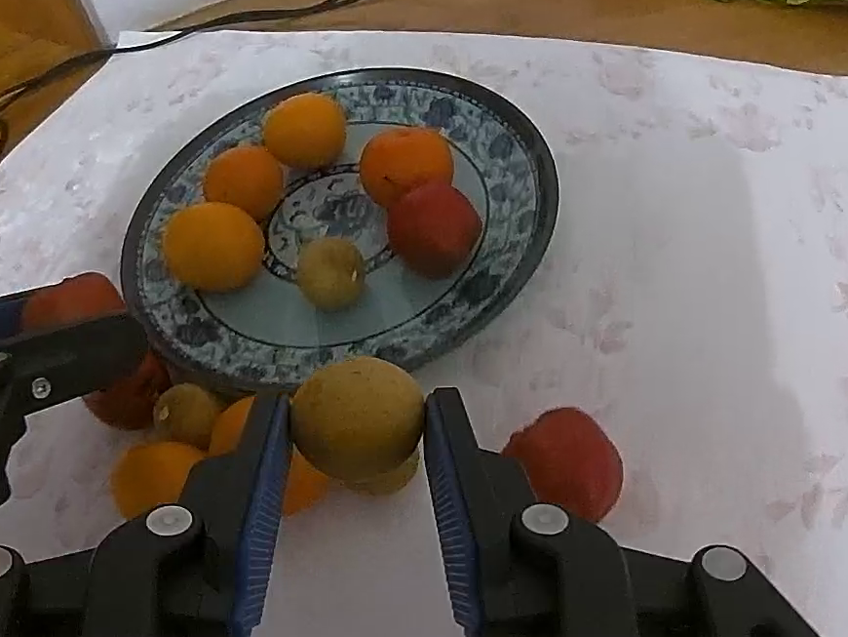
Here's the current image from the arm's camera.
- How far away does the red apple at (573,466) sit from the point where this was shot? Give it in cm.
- 13.4 cm
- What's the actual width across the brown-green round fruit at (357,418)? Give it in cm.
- 2.6 cm
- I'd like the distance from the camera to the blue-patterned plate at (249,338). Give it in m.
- 0.210 m
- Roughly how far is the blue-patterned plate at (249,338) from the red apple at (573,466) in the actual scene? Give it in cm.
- 12.1 cm
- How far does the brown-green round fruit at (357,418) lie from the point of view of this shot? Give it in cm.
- 11.0 cm
